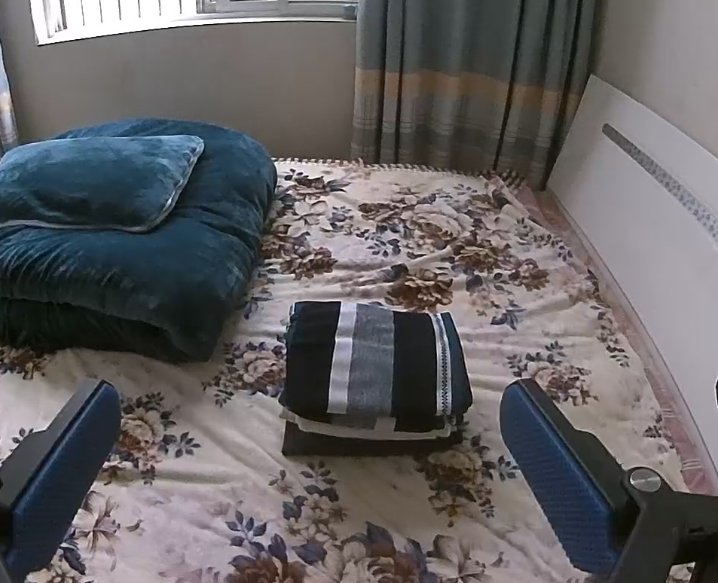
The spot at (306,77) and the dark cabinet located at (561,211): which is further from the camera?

dark cabinet not found

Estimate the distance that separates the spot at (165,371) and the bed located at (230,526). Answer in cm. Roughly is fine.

35

